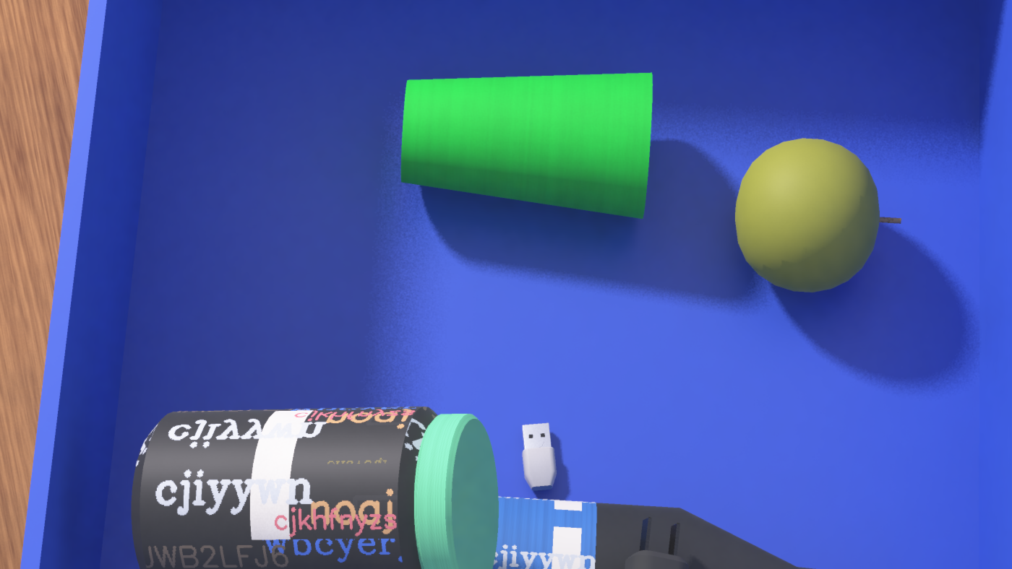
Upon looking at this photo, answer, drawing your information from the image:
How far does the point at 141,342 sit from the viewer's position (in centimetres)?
135.7

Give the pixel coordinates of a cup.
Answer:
(533, 139)

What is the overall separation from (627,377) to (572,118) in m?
0.121

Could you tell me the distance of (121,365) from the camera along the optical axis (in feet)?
4.425

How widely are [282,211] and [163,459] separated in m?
0.229

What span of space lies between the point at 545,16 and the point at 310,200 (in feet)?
0.473

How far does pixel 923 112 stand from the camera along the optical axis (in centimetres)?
140.6

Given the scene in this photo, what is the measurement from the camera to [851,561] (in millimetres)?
1326

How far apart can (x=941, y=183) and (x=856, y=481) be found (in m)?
0.152

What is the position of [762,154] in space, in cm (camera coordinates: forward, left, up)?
(134.8, -11.5, 5.8)

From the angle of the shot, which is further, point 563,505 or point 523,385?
point 523,385

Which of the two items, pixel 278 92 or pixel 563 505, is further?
pixel 278 92

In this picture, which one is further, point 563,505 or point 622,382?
point 622,382

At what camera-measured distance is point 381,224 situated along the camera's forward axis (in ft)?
4.528

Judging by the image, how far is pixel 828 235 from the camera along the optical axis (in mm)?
1316

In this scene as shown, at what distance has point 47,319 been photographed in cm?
136.4

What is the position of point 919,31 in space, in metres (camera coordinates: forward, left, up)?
(1.421, -0.195, 0.120)

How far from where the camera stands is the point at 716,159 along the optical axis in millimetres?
1395
